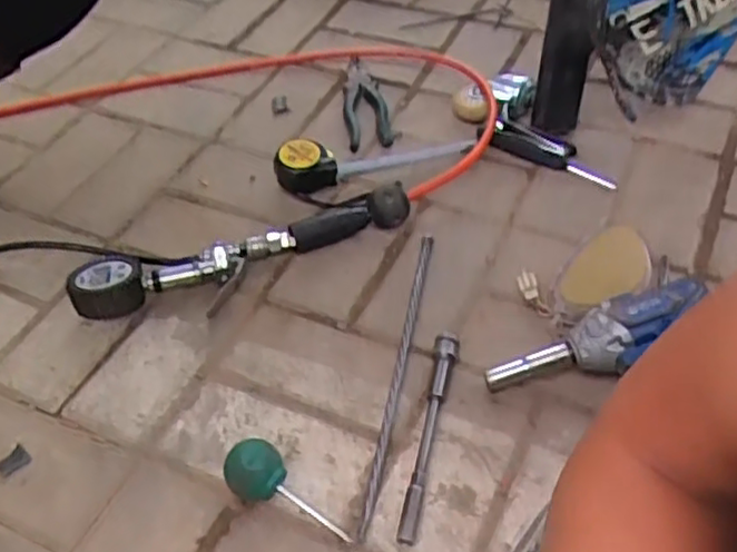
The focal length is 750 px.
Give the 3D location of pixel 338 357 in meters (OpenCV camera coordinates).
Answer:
(-0.028, 0.077, 0.711)

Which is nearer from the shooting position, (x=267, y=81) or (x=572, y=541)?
(x=572, y=541)

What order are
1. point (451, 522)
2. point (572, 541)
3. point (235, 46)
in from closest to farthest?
point (572, 541)
point (451, 522)
point (235, 46)

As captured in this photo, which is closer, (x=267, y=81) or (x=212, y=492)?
(x=212, y=492)

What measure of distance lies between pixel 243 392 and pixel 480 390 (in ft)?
0.713

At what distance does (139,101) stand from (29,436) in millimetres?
490

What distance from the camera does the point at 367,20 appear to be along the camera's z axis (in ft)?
3.602

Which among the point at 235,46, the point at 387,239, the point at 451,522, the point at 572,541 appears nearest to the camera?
the point at 572,541

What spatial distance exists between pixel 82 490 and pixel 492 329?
15.65 inches

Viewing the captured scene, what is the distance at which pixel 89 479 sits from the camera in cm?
64.8

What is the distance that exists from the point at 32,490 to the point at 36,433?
0.186ft

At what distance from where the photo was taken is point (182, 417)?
26.63 inches

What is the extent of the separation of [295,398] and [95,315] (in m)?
0.224

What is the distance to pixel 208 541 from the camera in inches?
23.55

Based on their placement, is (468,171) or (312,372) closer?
(312,372)

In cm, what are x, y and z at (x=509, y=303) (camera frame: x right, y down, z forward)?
(14.0, 2.7, 75.0)

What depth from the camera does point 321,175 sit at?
843mm

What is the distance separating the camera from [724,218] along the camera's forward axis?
79.6 cm

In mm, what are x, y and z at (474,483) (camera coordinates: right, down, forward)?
(88, 172, 625)

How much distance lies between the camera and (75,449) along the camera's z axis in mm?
669

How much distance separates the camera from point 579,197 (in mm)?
846

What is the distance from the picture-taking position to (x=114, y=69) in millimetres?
1075

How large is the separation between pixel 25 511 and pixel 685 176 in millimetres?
752
